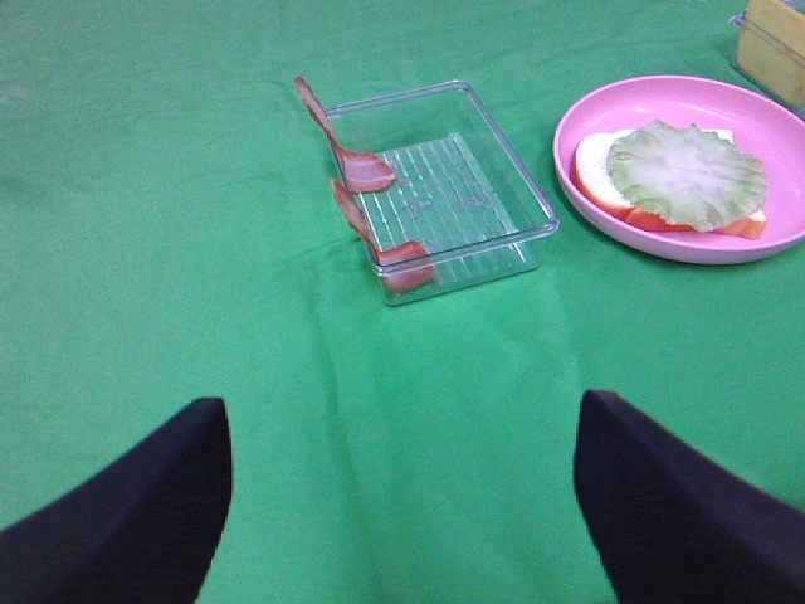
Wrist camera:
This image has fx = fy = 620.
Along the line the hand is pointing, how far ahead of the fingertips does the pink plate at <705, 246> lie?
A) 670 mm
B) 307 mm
B)

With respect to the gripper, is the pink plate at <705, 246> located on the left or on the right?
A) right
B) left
A)

